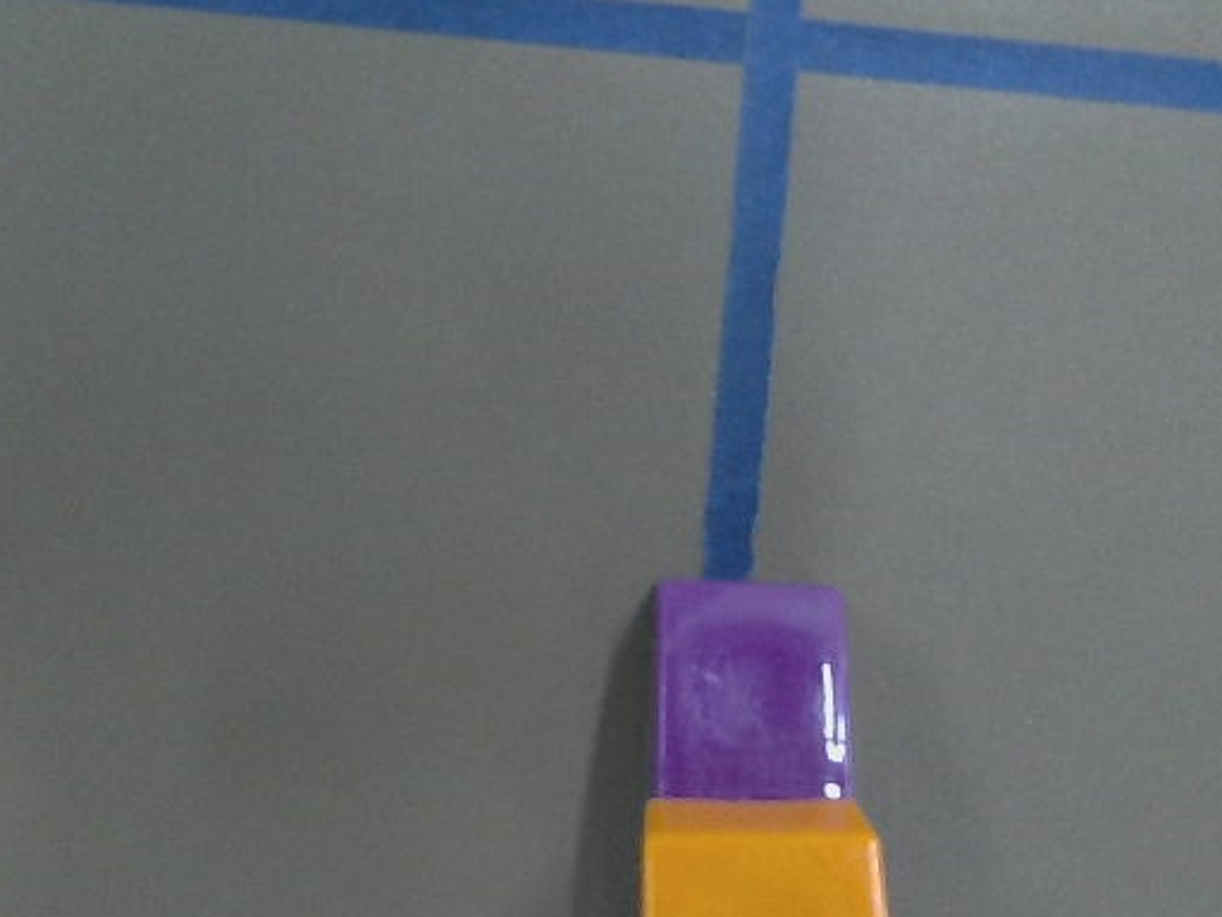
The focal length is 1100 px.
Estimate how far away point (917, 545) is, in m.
0.207
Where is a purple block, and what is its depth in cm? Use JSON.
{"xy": [753, 710], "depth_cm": 17.6}
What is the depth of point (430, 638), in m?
0.203
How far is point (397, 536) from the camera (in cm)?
20.3
